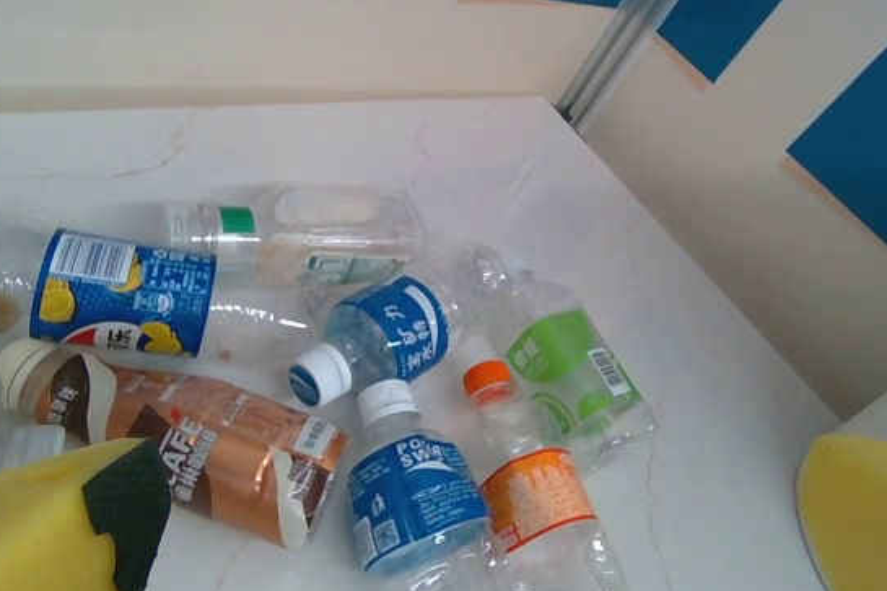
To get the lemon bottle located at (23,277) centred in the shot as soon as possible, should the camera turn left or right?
Left
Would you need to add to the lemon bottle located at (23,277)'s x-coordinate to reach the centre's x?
Yes
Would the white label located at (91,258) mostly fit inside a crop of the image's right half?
No
